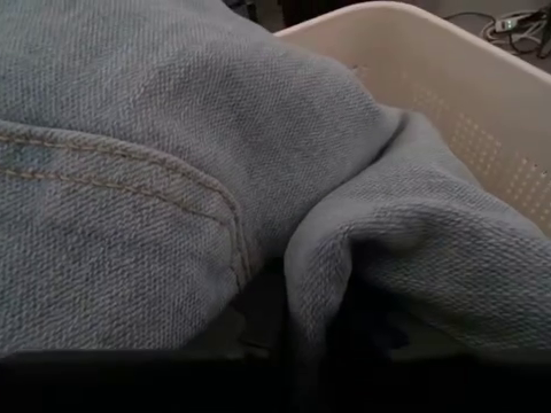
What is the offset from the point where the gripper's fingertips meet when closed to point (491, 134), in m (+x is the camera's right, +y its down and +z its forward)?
(0.084, -0.049, 0.049)

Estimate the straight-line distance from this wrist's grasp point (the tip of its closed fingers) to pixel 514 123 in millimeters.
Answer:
109

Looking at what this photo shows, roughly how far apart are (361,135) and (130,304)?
2.84 inches

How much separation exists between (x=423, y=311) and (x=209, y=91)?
0.066 metres

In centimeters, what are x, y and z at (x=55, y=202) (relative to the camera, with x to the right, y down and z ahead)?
(-4.2, -0.1, 6.9)

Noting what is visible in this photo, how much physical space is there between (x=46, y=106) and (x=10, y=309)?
0.040m

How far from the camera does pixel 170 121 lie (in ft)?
0.259

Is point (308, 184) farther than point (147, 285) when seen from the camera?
Yes

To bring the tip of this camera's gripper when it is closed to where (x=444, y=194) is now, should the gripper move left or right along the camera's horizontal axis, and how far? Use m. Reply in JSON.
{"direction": "right", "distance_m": 0.028}

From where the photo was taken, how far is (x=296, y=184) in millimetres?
96

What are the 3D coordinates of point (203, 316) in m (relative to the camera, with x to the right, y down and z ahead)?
(-0.016, 0.024, 0.080)

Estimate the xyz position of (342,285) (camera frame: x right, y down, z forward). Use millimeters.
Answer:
(14, 16, 76)

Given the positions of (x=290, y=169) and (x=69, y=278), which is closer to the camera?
(x=69, y=278)

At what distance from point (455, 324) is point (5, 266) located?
3.38 inches

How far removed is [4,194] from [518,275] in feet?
0.318

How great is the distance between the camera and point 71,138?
2.79 inches

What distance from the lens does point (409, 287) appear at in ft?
0.249

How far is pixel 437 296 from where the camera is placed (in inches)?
2.90

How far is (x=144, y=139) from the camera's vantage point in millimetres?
75

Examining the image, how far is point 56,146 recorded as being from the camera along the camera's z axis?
70 mm

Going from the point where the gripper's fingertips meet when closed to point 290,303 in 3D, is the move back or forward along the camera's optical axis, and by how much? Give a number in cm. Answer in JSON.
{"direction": "back", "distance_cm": 3.2}

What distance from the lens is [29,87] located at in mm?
74

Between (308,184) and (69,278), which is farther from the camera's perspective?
(308,184)

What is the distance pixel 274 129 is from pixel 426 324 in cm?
5.5

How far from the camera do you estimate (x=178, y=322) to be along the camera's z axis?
76 millimetres
